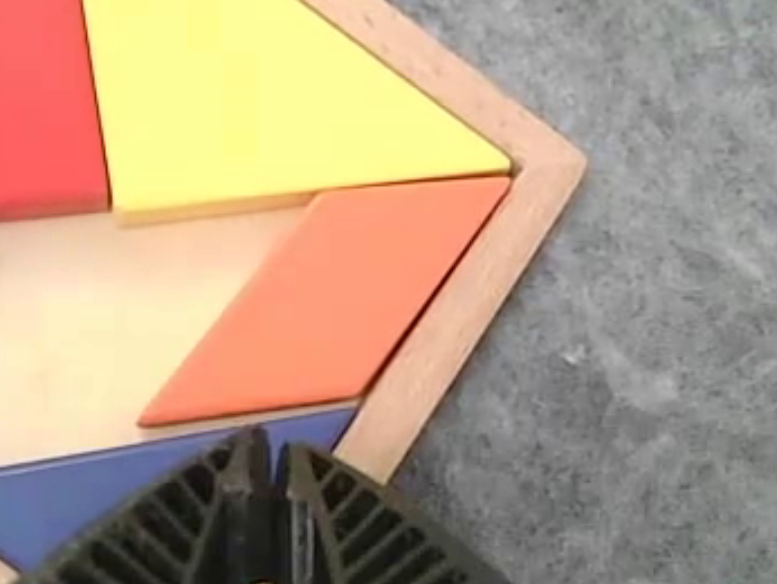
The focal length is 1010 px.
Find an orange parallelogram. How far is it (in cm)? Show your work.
Location: (320, 306)
Opposite edges: (268, 257), (392, 353)
Apparent size = sqrt((392 - 268)^2 + (353 - 257)^2) = 157 px
Actual size: about 2.6 cm
Distance from the camera = focal length * actual size / apparent size = 1010 * 2.6 / 157 = 16.7 cm
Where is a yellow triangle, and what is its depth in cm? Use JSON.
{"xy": [230, 59], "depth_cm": 17.0}
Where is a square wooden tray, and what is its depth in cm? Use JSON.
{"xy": [535, 205], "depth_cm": 17.9}
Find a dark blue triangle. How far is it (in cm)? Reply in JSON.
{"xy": [52, 506], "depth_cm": 15.1}
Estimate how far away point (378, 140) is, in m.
0.173
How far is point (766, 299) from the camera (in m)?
0.196
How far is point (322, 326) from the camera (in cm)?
16.4
